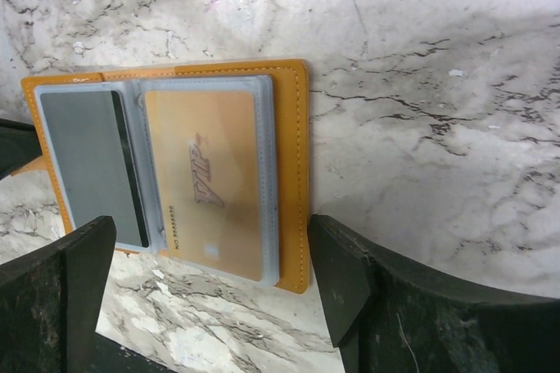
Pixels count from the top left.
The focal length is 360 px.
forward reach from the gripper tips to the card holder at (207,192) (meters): 0.015
